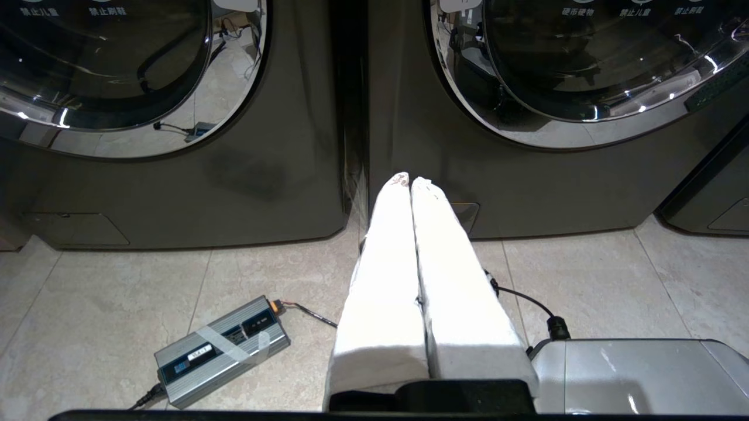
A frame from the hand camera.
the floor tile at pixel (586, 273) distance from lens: 85 cm
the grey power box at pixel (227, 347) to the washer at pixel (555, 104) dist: 68 cm
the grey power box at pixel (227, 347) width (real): 10 cm
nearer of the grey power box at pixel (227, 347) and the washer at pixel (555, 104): The washer
